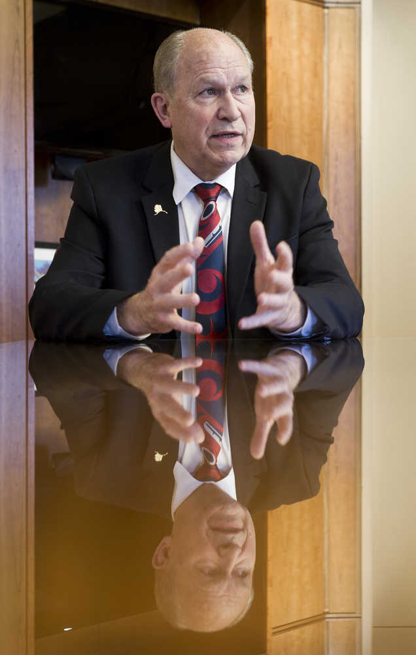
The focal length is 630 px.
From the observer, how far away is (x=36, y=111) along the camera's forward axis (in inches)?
175

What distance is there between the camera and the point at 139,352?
787mm

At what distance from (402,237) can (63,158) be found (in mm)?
2558

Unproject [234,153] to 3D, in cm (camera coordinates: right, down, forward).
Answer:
(6, -42, 153)

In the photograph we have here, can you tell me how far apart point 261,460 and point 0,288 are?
2880 mm

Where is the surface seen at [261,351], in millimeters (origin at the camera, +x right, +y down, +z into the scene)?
(69, 31, 802)

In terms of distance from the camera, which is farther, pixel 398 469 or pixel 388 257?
pixel 388 257

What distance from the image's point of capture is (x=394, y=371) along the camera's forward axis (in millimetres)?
571

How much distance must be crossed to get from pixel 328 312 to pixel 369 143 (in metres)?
2.61

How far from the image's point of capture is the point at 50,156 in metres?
4.69

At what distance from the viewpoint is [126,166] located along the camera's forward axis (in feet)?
5.20

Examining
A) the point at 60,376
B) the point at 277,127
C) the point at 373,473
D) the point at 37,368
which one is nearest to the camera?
the point at 373,473

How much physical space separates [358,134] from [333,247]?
2.18m

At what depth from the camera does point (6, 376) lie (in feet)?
1.83

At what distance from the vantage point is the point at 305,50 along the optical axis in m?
3.34

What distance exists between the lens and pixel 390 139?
142 inches

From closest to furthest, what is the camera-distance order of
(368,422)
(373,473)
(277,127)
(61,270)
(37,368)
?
(373,473) < (368,422) < (37,368) < (61,270) < (277,127)

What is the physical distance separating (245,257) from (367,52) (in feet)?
8.14

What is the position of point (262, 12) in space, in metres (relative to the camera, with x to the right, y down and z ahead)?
(0.29, -1.66, 3.30)

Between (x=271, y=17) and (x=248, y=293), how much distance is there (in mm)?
2379

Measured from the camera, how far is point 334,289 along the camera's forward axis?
1.30 m

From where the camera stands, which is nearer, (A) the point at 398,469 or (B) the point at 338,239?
(A) the point at 398,469

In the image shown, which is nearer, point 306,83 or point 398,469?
point 398,469
